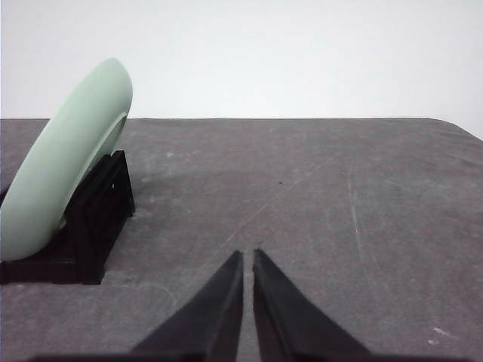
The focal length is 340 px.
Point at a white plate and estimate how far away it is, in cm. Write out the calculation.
Location: (83, 132)
Edge pixels: (34, 143), (83, 177)
Size in the image = sqrt((83 - 34)**2 + (177 - 143)**2) = 60 px
Actual size ~ 4.1 cm
Distance from the camera = focal length * actual size / size in the image = 340 * 4.1 / 60 = 23.2 cm
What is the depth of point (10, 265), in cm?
29.1
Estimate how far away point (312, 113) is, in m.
0.713
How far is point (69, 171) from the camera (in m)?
0.238
